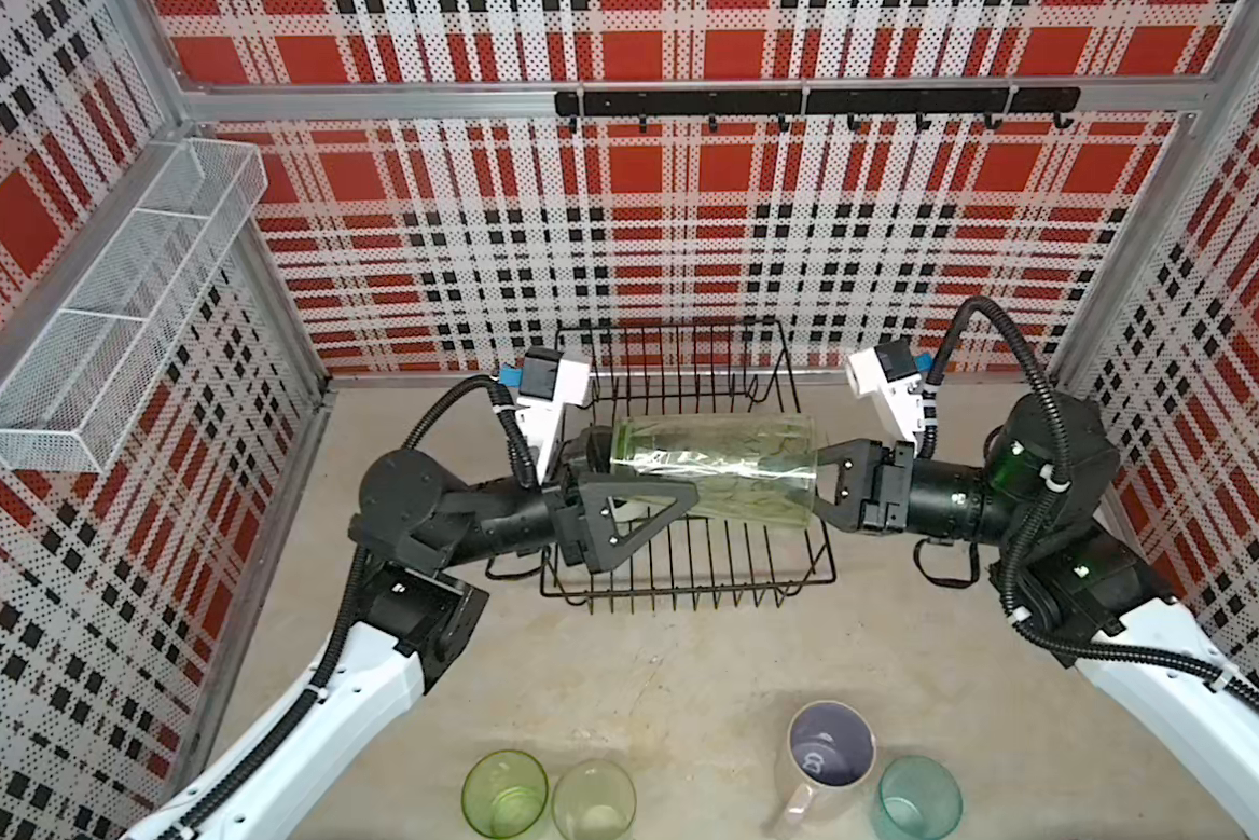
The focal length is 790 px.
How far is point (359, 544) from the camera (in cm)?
49.9
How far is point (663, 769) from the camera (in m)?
0.857
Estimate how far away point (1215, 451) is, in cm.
94.4
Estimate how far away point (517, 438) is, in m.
0.549
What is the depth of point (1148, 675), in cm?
47.1
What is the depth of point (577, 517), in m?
0.522
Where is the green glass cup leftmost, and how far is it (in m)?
(506, 794), 0.831 m
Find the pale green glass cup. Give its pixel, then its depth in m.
(594, 789), 0.739 m
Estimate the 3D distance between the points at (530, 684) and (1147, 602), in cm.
64.5
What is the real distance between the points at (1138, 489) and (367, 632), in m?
1.038
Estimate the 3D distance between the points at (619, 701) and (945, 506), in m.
0.494
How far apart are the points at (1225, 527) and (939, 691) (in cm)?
39.2
